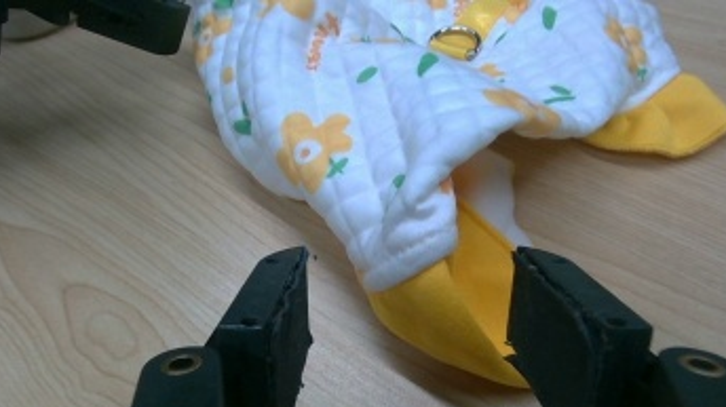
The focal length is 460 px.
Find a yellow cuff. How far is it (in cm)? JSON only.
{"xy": [678, 123], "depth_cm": 18.4}
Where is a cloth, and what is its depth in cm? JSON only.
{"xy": [357, 110], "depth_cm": 14.7}
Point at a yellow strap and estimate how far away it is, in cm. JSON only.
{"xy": [454, 41], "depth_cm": 21.9}
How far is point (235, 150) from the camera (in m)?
0.18
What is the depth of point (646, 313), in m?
0.15
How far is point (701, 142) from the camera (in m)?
0.18
